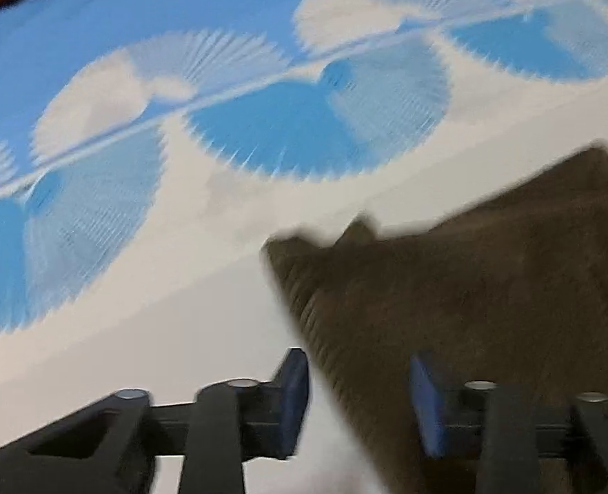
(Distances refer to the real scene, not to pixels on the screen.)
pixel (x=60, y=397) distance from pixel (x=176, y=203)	17.9 centimetres.
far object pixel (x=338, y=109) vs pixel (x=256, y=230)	Pixel (x=338, y=109).
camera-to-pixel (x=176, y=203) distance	41.0 centimetres.
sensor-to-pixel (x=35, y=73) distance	54.3 centimetres.
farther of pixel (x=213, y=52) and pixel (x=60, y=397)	Pixel (x=213, y=52).
